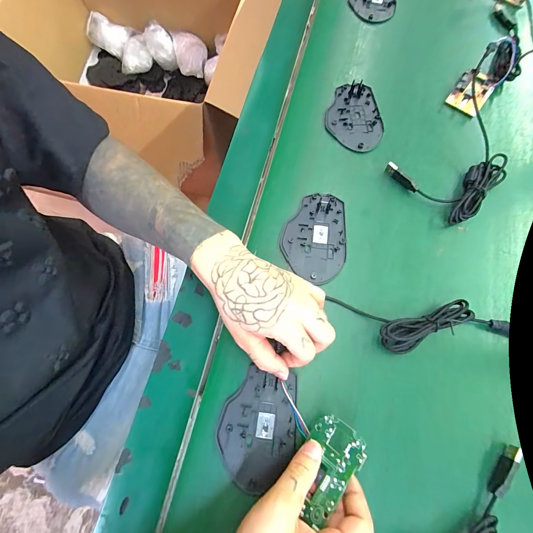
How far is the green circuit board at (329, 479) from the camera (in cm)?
24.7
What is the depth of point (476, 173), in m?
0.36
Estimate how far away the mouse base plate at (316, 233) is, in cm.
33.9
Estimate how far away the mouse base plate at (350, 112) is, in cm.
39.5
